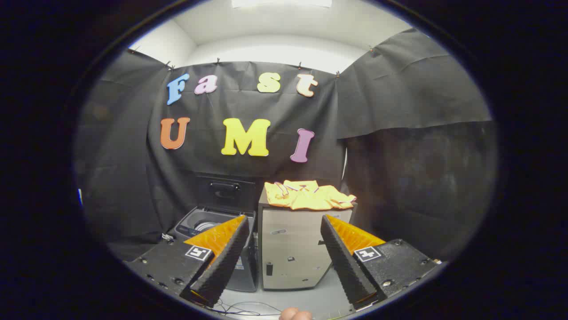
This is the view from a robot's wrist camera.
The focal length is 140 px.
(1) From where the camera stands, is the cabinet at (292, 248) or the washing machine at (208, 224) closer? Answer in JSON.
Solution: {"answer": "cabinet"}
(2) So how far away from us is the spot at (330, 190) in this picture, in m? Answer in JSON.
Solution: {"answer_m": 0.655}
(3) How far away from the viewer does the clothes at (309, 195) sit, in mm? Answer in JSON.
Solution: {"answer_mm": 577}
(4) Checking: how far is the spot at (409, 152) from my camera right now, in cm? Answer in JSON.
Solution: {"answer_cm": 50.5}
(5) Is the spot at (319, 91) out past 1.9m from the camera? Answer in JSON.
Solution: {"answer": false}
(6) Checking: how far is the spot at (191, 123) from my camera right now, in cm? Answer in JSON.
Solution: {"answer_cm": 88.5}
